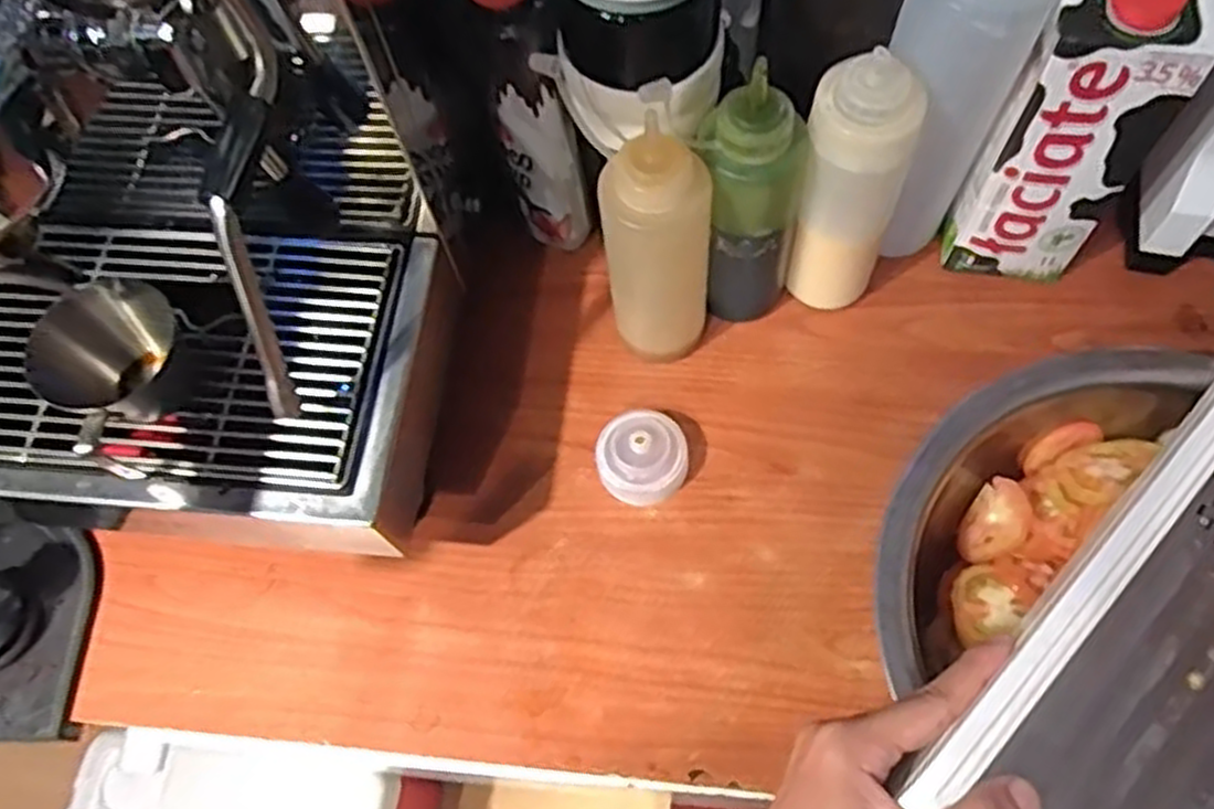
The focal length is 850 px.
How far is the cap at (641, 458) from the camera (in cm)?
51.2
